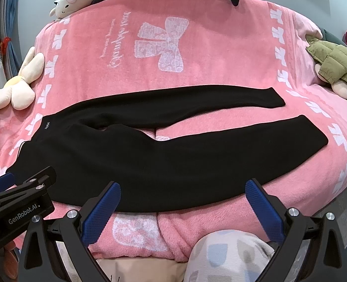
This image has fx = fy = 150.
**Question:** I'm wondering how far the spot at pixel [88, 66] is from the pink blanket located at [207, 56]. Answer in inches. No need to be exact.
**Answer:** That's roughly 20 in.

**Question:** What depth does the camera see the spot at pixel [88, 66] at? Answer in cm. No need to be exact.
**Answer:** 52 cm or so.

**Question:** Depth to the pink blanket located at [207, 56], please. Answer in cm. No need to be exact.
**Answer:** The camera is 55 cm from the pink blanket located at [207, 56].

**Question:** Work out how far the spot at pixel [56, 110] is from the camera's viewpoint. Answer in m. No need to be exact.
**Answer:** That's 0.49 m.

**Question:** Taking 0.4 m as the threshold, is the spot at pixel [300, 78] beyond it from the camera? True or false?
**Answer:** True

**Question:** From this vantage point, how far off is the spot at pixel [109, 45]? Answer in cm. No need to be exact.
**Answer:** Depth: 52 cm.

